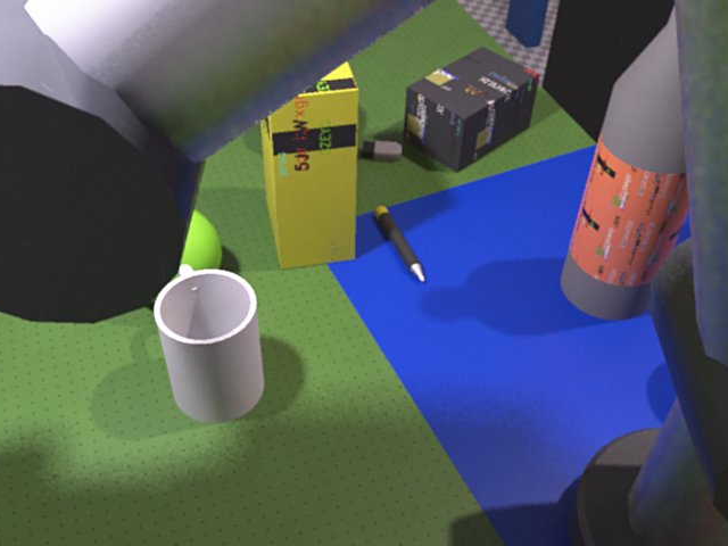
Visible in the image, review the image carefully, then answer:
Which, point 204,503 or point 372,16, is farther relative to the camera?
point 204,503

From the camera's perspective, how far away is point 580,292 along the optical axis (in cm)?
66.4

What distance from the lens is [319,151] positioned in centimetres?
61.9

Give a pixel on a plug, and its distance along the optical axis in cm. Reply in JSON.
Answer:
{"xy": [381, 150], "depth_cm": 80.4}

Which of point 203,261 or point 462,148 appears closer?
point 203,261

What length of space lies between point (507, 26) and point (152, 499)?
2512 millimetres

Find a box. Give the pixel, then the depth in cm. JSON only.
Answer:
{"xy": [469, 108], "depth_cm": 76.5}

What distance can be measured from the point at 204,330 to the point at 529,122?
1.410 ft

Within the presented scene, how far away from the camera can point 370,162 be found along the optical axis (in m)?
0.81

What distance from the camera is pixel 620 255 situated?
0.62 m

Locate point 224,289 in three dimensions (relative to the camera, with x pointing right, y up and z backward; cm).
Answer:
(-10.0, -1.2, -57.9)

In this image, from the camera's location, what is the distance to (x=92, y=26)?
0.826 ft

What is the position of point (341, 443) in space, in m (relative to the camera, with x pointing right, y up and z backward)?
(-0.016, -0.121, -0.577)

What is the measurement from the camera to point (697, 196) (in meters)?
0.31

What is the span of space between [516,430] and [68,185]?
0.41 metres

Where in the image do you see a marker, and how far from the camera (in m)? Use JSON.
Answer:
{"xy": [399, 241], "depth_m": 0.711}

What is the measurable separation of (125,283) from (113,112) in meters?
0.07

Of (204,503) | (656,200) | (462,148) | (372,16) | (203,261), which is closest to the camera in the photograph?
(372,16)

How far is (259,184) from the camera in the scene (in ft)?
2.56

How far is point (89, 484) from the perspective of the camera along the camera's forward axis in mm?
548
